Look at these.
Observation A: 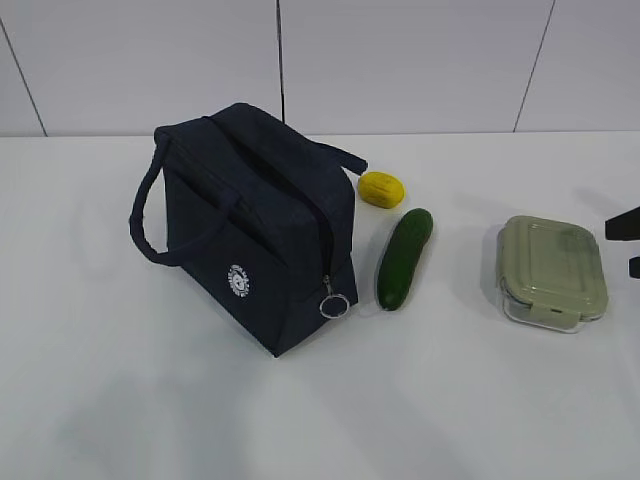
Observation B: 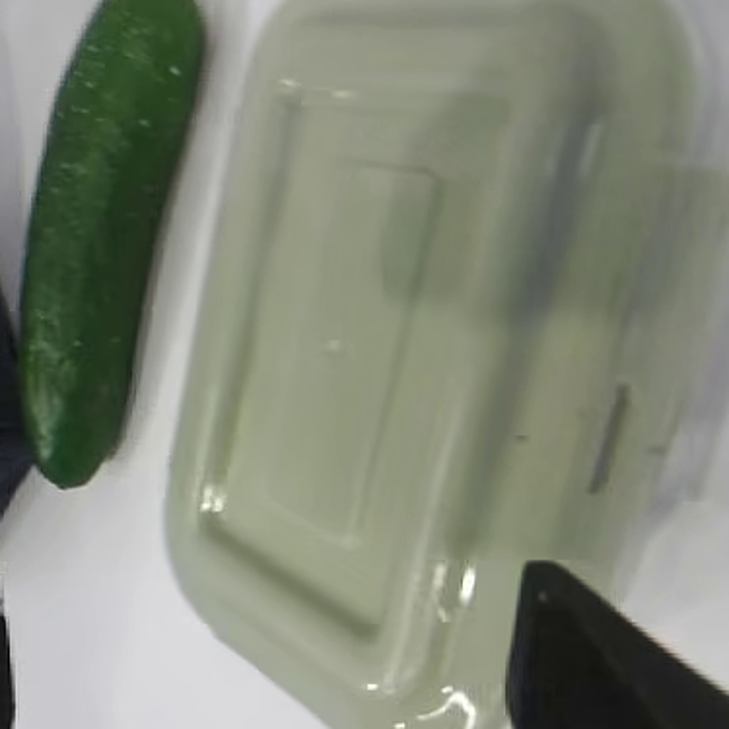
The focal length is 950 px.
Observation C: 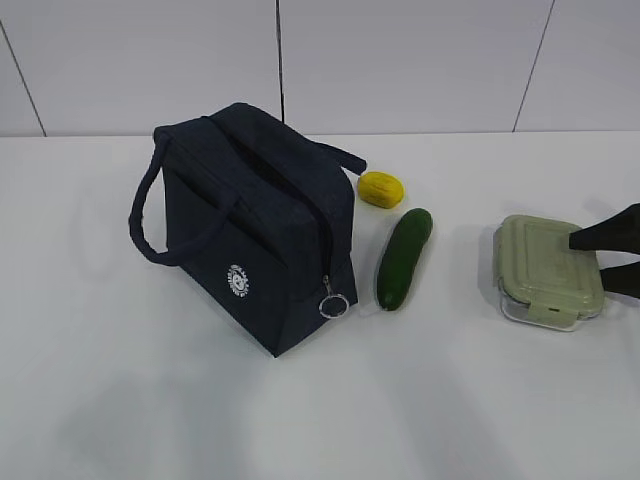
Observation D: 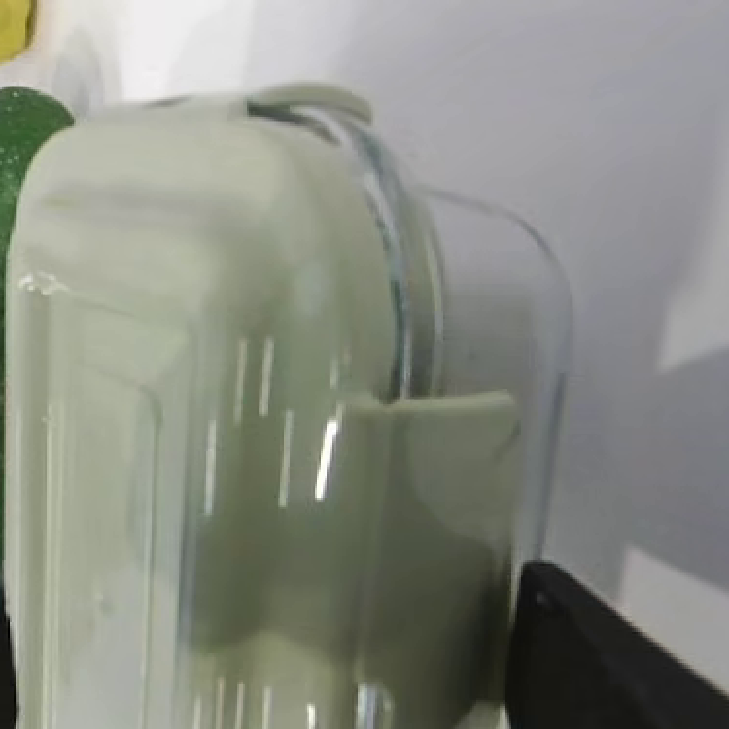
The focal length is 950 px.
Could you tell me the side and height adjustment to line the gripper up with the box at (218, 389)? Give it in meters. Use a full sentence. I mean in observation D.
The in-plane displacement between the gripper axis and the box at (218, 389) amounts to 0.004 metres left and 0.034 metres up.
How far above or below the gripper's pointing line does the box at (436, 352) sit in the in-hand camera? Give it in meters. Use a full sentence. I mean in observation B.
In the wrist view, the vertical jog that puts the tool tip in line with the box at (436, 352) is 0.018 metres up.
